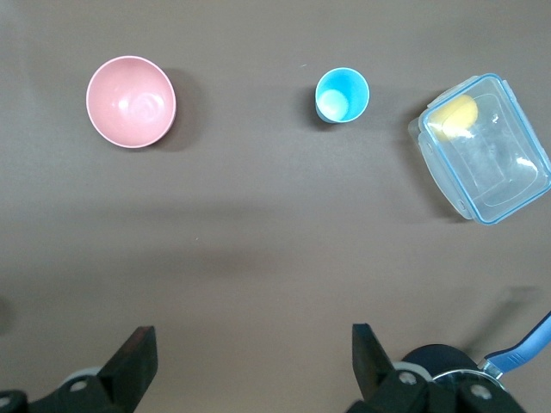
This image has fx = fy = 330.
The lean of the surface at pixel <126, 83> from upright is 52°.
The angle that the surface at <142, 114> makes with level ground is 2°.
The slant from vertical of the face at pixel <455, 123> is 84°.
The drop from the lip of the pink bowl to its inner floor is 3.7 cm.
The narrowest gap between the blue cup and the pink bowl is 21.7 cm.
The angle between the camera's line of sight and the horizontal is 84°.
